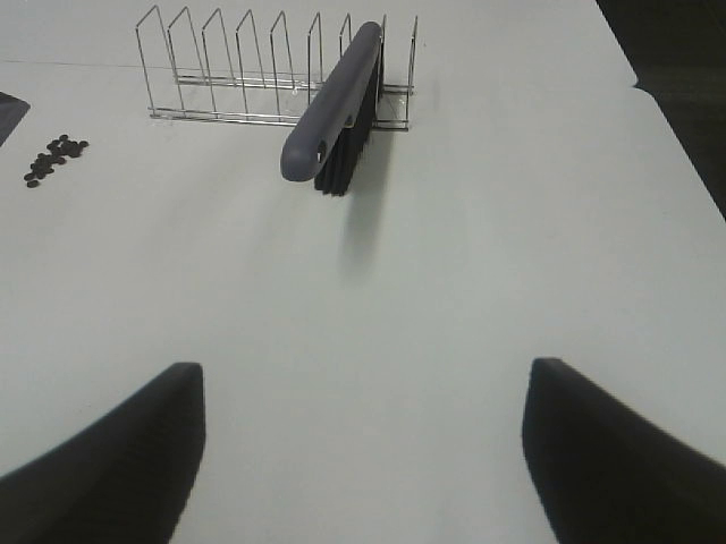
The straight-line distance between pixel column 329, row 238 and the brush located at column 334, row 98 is 0.131 m.
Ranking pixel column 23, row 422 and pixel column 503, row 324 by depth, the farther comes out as pixel column 503, row 324.
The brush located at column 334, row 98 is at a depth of 0.444 m.
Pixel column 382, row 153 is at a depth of 0.612 m.
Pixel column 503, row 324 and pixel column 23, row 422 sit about 0.351 m from each other.
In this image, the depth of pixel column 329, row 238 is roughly 0.517 m.
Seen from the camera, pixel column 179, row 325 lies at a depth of 0.446 m.
